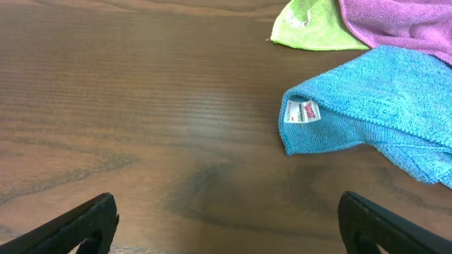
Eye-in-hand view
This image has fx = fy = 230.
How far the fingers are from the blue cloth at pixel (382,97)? roughly 181 millimetres
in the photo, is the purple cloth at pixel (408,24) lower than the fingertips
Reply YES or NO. NO
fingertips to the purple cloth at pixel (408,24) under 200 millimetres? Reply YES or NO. NO
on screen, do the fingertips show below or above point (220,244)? above
